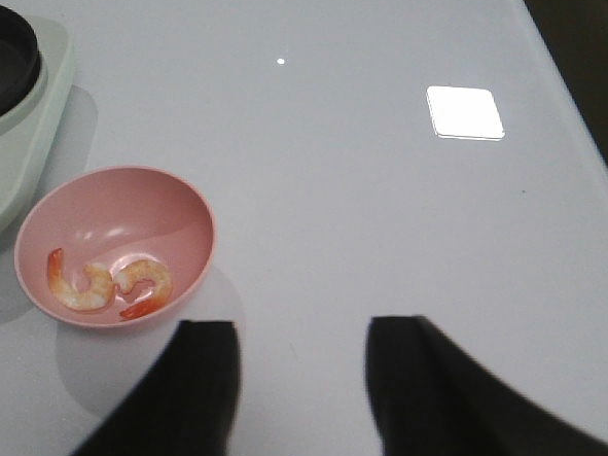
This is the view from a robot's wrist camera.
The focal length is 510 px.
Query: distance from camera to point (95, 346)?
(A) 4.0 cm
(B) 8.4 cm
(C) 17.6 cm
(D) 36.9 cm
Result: (D) 36.9 cm
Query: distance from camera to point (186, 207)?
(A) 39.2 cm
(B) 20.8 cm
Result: (A) 39.2 cm
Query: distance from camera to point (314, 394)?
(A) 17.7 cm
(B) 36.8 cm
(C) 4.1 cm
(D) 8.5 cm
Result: (B) 36.8 cm
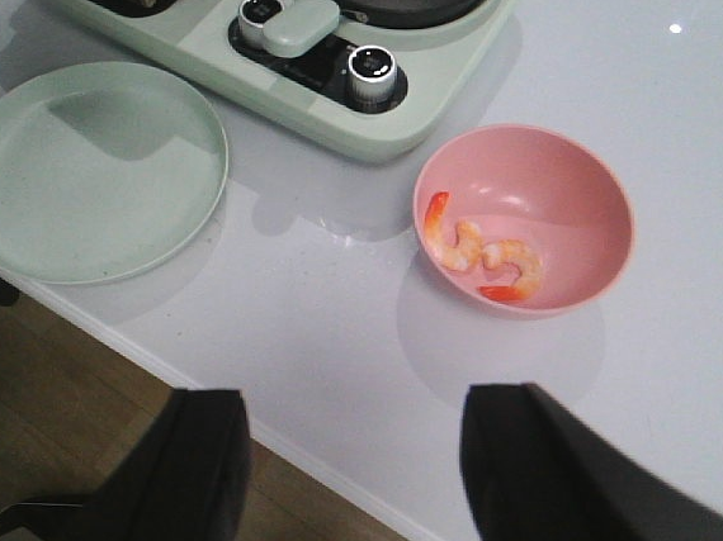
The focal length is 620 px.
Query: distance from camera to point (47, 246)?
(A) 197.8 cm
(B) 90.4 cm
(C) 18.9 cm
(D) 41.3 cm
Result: (D) 41.3 cm
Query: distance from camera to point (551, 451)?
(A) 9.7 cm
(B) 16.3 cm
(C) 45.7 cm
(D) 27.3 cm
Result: (A) 9.7 cm
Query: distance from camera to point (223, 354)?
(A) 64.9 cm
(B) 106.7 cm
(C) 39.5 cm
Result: (C) 39.5 cm
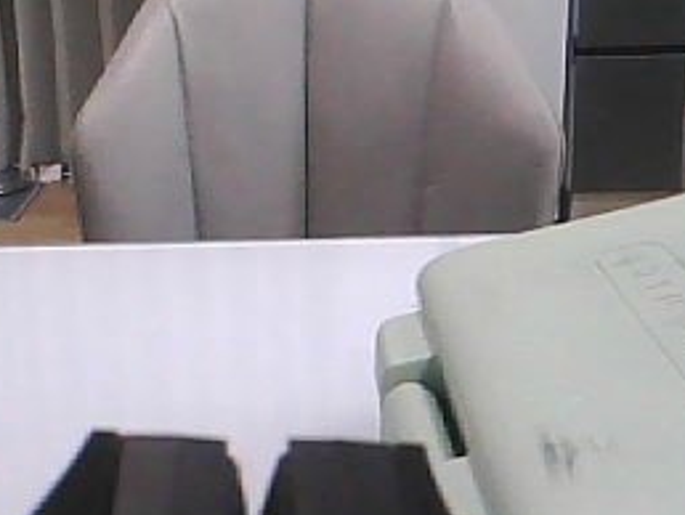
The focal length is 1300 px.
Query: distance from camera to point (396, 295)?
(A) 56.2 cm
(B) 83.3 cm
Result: (B) 83.3 cm
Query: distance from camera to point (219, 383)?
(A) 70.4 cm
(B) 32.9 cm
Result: (A) 70.4 cm
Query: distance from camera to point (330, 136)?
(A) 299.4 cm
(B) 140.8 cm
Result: (B) 140.8 cm
